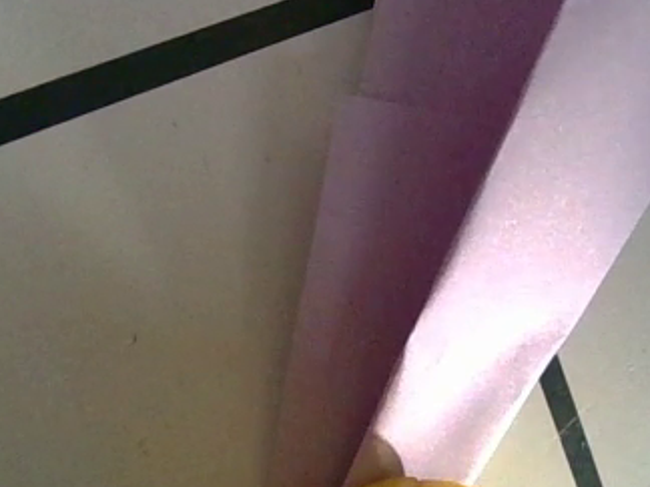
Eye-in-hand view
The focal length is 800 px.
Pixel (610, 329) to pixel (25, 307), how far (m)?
around 0.074 metres
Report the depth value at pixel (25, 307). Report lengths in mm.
around 78 millimetres
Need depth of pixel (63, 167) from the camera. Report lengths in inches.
around 3.1 inches
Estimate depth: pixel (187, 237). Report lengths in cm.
around 8.4 centimetres
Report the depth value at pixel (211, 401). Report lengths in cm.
around 8.6 centimetres
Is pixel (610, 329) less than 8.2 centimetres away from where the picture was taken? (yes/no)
no
